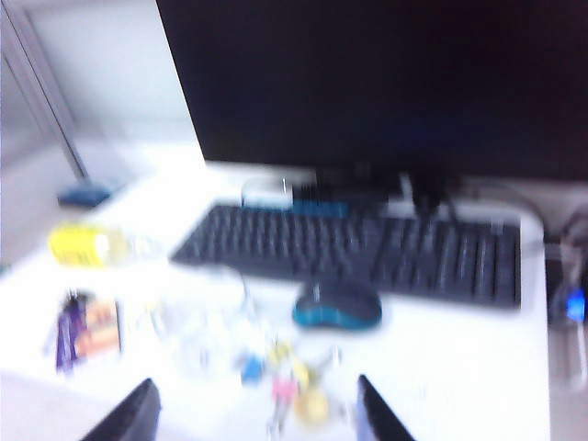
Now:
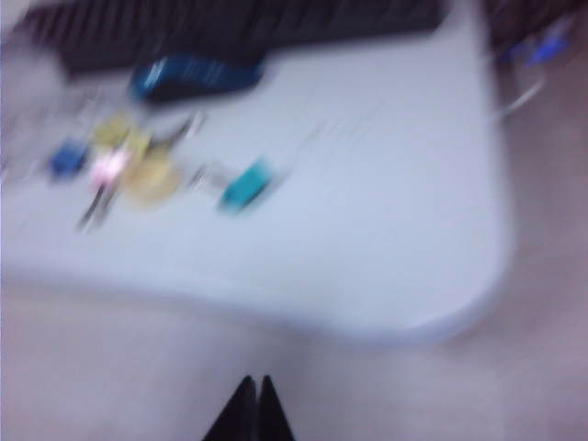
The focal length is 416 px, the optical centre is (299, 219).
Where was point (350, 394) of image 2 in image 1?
out of view
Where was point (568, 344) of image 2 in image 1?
out of view
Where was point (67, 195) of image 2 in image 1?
[254, 401]
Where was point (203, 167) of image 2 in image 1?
[345, 404]
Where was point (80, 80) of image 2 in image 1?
[248, 281]
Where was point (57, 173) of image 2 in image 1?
[245, 376]
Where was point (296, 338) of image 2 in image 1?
out of view
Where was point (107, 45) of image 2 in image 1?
[272, 264]
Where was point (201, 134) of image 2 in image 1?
[341, 367]
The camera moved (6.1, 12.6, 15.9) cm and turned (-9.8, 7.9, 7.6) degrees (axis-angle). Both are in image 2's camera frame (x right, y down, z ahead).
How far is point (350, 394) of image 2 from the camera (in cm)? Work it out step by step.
In image 1: out of view, so can't triangulate
Estimated depth: about 19.5 cm
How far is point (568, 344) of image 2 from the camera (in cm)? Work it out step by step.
In image 1: out of view, so can't triangulate
Estimated depth: about 19.5 cm
